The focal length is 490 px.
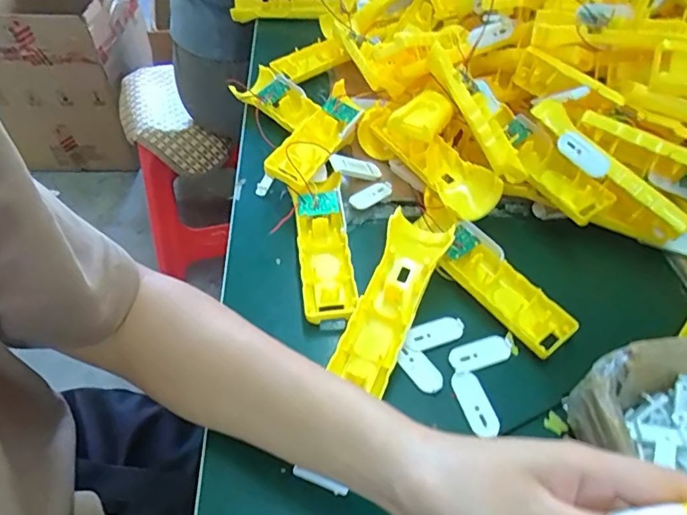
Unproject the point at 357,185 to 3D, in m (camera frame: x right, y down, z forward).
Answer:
(0.014, -0.072, 0.491)

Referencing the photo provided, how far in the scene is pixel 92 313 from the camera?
0.975ft

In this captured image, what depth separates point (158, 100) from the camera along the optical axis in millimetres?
1147

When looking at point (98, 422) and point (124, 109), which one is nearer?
point (98, 422)

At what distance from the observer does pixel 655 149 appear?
0.424m

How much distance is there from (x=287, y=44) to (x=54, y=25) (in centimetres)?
97.3

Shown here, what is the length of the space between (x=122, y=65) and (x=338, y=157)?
1.378 meters

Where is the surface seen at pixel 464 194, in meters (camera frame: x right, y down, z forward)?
(0.106, -0.055, 0.431)

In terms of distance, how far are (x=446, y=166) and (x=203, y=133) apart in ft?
2.384

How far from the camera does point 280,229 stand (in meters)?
0.447

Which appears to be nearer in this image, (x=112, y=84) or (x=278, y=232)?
(x=278, y=232)

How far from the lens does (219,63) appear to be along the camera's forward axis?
893 millimetres

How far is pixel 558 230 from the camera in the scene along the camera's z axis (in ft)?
1.545

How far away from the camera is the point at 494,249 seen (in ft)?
1.352

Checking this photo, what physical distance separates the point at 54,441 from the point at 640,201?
48.5cm

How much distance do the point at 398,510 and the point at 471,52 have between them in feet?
1.418

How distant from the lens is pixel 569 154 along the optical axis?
440 mm

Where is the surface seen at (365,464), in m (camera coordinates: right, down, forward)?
(0.011, 0.100, 0.237)

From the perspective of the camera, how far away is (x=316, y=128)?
496mm

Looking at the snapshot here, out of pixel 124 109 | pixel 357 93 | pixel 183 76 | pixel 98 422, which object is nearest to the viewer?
pixel 98 422

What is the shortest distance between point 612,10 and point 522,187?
0.188 m

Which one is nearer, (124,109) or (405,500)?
(405,500)

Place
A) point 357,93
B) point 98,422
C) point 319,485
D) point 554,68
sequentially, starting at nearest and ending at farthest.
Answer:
point 319,485 < point 98,422 < point 554,68 < point 357,93
